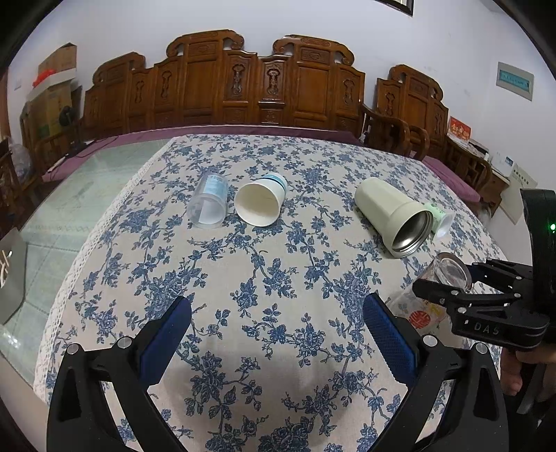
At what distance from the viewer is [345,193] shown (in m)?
0.432

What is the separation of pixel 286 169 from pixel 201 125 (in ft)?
3.331

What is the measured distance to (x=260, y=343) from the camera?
0.198 metres

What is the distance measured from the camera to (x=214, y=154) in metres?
0.518

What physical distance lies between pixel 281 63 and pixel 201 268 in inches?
52.91

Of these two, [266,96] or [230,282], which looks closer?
[230,282]

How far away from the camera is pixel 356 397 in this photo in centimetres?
15.7

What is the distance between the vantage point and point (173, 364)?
0.549 feet

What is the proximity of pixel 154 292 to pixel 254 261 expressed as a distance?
13.6 centimetres

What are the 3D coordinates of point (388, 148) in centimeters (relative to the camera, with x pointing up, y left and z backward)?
(43.0, -54.0, -87.8)

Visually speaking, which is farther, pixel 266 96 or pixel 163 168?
pixel 266 96

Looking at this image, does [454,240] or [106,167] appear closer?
[454,240]

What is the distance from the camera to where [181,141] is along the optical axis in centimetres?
59.0

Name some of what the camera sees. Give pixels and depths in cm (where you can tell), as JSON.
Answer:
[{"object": "white paper cup", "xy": [259, 202], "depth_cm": 31.1}, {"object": "cream metal tumbler", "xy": [393, 217], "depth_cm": 27.3}, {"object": "clear plastic cup", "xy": [207, 202]}, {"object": "floral tablecloth", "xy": [264, 278], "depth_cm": 26.0}]

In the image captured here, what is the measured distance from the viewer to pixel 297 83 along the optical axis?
42.42 inches

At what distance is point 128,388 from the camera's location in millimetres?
41

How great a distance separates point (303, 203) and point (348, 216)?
0.085m

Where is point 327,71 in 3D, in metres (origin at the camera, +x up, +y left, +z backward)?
(1.049, -0.313, -1.031)
